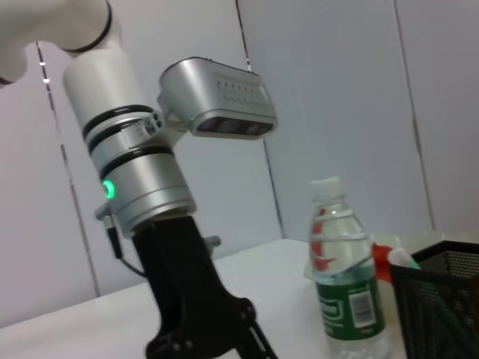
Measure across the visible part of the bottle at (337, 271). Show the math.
Physical size ≈ 5.6 cm
Edges: (314, 276), (373, 265)
Size in pixels = sqrt((373 - 314)^2 + (276 - 265)^2) = 60 px
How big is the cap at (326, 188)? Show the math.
Physical size ≈ 2.7 cm
Edges: (313, 192), (341, 185)
Size in pixels = sqrt((341 - 313)^2 + (192 - 185)^2) = 29 px
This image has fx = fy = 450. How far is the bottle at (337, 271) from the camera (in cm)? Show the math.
Distance = focal length * physical size / size in pixels = 450 * 5.6 / 60 = 42.0 cm
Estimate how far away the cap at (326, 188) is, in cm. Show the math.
Distance = focal length * physical size / size in pixels = 450 * 2.7 / 29 = 41.9 cm
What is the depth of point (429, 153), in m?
0.637
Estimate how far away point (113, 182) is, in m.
0.353
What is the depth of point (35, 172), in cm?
82.0
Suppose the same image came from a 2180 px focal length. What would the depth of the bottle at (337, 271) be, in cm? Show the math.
Distance = focal length * physical size / size in pixels = 2180 * 5.6 / 60 = 203.5 cm
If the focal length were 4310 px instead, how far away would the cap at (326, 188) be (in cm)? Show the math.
Distance = focal length * physical size / size in pixels = 4310 * 2.7 / 29 = 401.3 cm
